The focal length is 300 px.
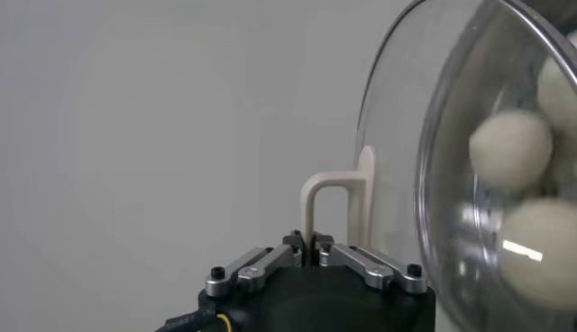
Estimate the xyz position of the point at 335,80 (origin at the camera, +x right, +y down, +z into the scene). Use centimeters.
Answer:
(7.6, -15.0, 50.5)

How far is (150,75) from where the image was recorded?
0.507 m

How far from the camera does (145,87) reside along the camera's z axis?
51.0cm

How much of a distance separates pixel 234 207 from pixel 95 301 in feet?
1.120

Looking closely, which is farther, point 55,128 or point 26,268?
point 26,268

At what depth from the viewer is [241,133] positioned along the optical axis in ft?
1.705

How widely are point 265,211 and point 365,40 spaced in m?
0.343

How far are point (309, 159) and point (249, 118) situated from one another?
127mm

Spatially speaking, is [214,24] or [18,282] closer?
[214,24]

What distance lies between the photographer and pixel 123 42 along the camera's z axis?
19.58 inches

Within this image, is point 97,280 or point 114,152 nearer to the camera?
point 114,152

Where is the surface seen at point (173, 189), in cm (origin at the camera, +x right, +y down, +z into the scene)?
(-21.4, 3.8, 53.8)

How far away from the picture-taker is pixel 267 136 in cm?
52.0

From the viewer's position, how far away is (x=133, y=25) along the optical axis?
49.3cm

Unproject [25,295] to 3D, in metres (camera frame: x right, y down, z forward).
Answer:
(-0.517, 0.246, 0.572)

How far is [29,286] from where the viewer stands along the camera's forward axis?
56.8 centimetres

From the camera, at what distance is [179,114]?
516mm

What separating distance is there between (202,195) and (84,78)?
0.285 m

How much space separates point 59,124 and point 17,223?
207 mm

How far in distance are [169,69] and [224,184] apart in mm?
219

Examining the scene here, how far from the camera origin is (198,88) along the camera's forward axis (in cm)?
51.0
